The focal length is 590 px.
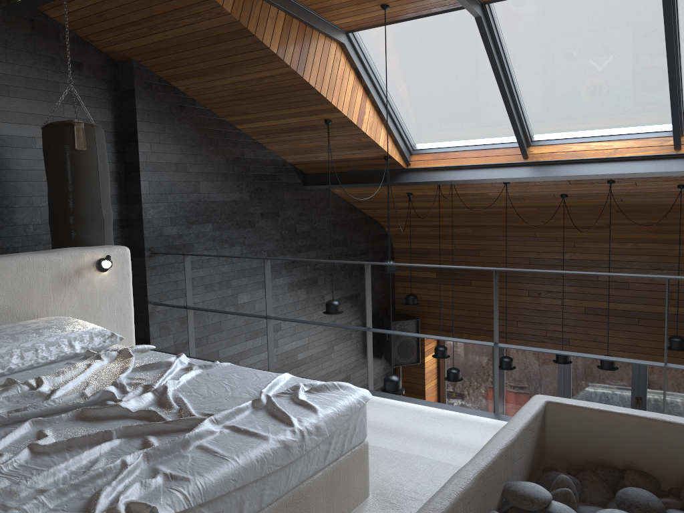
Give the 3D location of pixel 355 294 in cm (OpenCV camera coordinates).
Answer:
(19, 55, 835)

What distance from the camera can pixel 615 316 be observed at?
7550mm

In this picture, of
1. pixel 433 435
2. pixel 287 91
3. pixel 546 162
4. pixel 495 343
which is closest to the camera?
pixel 433 435

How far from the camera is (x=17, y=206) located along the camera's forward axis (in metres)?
4.59

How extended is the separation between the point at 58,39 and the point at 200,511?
4.50m

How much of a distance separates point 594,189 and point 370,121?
8.02ft

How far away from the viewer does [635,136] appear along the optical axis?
17.5 ft

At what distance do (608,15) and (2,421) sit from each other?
4.73 meters

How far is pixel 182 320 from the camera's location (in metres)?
5.76

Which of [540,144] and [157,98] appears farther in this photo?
[540,144]

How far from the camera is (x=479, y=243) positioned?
8385mm

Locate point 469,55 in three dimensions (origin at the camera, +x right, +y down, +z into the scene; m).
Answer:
(1.15, -1.79, 5.31)

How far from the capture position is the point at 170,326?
18.5 feet

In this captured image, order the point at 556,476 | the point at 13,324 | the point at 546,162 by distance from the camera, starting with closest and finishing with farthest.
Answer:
the point at 556,476
the point at 13,324
the point at 546,162

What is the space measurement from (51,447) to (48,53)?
3989 millimetres

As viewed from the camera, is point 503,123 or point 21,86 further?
point 503,123

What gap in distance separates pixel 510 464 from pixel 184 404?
1.14m

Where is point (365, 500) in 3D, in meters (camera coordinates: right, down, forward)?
(0.09, 0.95, 2.29)

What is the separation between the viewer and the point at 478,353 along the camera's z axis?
9.13 metres

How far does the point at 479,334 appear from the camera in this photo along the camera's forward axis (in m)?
8.59

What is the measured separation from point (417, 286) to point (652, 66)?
4933 mm

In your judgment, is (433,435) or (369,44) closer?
(433,435)

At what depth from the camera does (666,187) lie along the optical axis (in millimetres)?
5793
